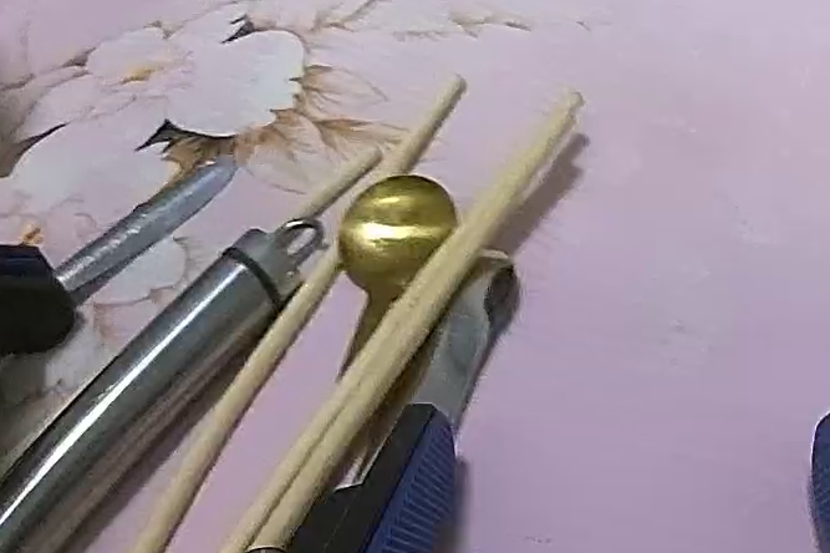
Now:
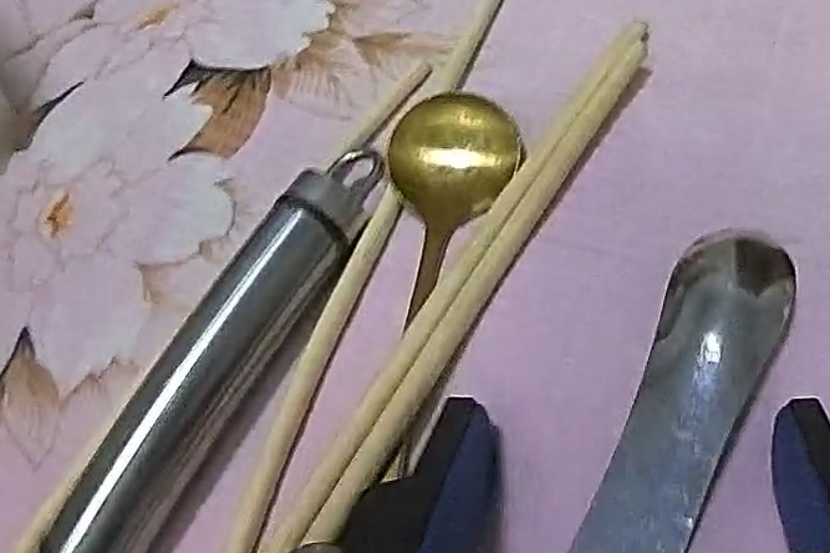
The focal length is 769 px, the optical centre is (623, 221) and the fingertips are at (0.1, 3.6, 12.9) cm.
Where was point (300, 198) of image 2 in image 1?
[244, 254]
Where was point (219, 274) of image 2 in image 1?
[159, 313]
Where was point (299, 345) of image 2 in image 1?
[223, 388]
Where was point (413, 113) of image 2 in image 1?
[361, 194]
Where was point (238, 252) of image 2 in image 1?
[179, 295]
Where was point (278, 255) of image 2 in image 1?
[214, 303]
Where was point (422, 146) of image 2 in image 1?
[367, 220]
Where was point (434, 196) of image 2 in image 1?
[370, 264]
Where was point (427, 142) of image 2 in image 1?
[372, 216]
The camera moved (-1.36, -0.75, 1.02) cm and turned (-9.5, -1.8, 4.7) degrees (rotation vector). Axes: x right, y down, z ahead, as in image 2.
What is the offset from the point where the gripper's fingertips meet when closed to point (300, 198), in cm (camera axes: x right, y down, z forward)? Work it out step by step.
Same point in image 1: (244, 254)
Lens distortion: too large to triangulate
Depth by eye: about 14.3 cm
Right of the camera: about -6.4 cm
Down from the camera: about -0.5 cm
Offset = (right, down, depth) - fingertips = (-6.4, -0.5, 14.3) - (0.1, 3.6, 12.9) = (-6.5, -4.1, 1.4) cm
Would the fingertips close on that exact spot? no
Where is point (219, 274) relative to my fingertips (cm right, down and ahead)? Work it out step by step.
Same point in image 1: (159, 313)
Lens distortion: too large to triangulate
Depth by eye: about 13.5 cm
Right of the camera: about -7.9 cm
Down from the camera: about 1.0 cm
Offset = (right, down, depth) - fingertips = (-7.9, 1.0, 13.5) - (0.1, 3.6, 12.9) = (-8.0, -2.6, 0.6) cm
Would the fingertips close on that exact spot? no
